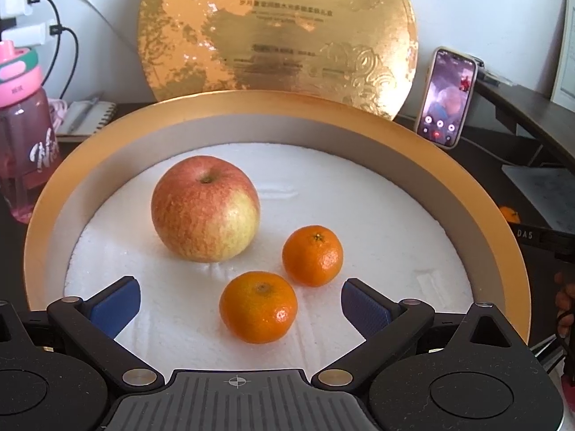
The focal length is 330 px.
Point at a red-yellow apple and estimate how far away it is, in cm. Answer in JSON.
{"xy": [205, 215], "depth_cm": 21.3}
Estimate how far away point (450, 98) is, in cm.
44.1
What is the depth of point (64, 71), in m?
0.454
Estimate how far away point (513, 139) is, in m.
0.530
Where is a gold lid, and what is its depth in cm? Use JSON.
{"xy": [279, 14], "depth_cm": 35.4}
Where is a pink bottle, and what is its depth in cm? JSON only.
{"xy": [12, 130], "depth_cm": 22.7}
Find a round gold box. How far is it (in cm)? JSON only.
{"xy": [47, 201], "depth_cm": 20.5}
